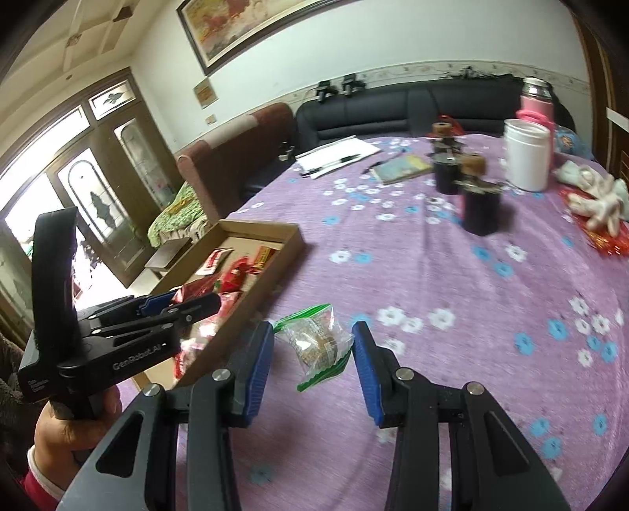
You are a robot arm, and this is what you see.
Q: Checking: how far is the box @ (274, 235) from my camera right now?
1: 9.9 centimeters 2: 37.1 centimeters 3: 19.2 centimeters
A: 2
Q: Tell me the distance from the viewpoint to the spot at pixel (365, 117).
1: 327.4 centimeters 2: 200.9 centimeters 3: 533.6 centimeters 4: 123.3 centimeters
A: 4
Q: Distance, the box @ (274, 235) to the spot at pixel (232, 182)?
1: 498.4 centimeters 2: 121.1 centimeters 3: 245.7 centimeters
A: 2
Q: Determine whether the spot at pixel (123, 360) is located at a distance greater than 5 centimeters from the camera.
1: Yes 2: No
A: 1
Q: Give the depth of the spot at pixel (232, 182) relative to the camera.
1: 1377.6 centimeters 2: 139.6 centimeters 3: 642.3 centimeters 4: 299.4 centimeters
A: 2
